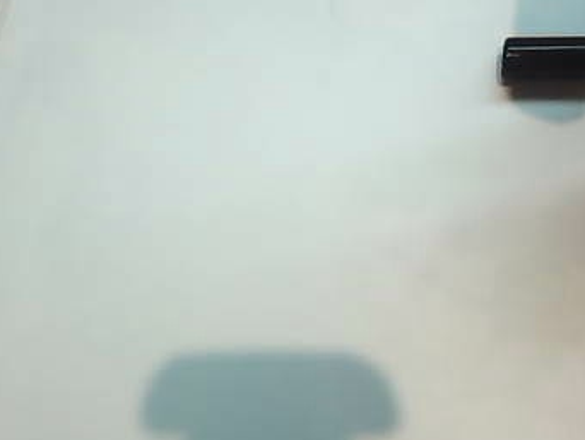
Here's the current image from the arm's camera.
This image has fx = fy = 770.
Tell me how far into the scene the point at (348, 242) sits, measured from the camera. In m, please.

0.284 meters

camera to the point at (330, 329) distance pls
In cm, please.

27.6 centimeters

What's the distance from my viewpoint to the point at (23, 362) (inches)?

11.5 inches

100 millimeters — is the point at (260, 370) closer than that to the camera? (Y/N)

N

